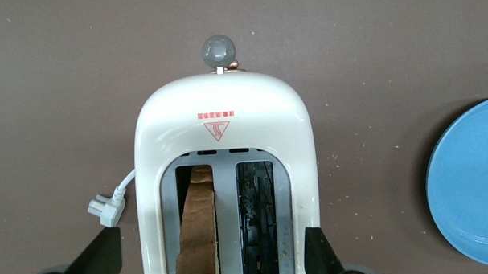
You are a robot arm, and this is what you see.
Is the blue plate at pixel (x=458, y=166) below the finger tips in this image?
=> no
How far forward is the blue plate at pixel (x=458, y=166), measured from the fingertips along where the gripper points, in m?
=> 0.196
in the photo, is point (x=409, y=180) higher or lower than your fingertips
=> higher
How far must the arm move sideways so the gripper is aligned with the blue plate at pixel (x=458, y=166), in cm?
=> right by 27.3
